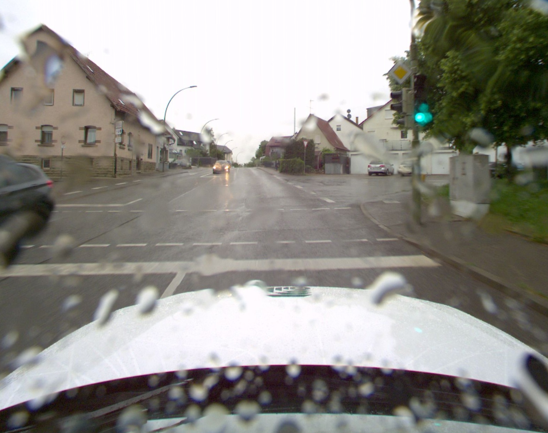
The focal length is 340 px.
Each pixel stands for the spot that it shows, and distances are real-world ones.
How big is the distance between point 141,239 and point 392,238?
487 cm

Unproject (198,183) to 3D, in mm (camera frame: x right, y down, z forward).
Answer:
(-4887, -2179, 22121)

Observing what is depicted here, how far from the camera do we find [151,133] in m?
36.9

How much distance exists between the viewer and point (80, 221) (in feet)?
29.3

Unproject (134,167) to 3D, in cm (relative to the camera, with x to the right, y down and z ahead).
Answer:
(-1292, -458, 3152)

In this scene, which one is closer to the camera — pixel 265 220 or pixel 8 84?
pixel 265 220

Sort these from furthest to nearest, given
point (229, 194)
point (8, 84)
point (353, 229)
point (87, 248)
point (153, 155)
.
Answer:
point (153, 155), point (8, 84), point (229, 194), point (353, 229), point (87, 248)

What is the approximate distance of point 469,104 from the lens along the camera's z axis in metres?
9.84

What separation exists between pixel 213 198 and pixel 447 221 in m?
8.79

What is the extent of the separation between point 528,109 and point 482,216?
406 centimetres

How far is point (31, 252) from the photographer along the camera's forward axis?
6.02m

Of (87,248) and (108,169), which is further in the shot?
(108,169)

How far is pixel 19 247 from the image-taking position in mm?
6476

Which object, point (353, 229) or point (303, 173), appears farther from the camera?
point (303, 173)

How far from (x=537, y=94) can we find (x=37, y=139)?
3049cm

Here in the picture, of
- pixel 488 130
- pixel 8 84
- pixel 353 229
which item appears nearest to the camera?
pixel 353 229

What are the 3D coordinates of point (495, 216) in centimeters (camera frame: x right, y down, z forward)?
(478, -2, 742)

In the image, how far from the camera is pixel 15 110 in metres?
25.3

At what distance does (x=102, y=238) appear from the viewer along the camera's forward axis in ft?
23.3

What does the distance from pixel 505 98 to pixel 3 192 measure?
12.5 m

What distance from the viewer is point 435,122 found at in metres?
11.9

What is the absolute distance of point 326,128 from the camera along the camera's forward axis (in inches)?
2479

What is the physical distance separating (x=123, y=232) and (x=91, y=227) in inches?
47.3
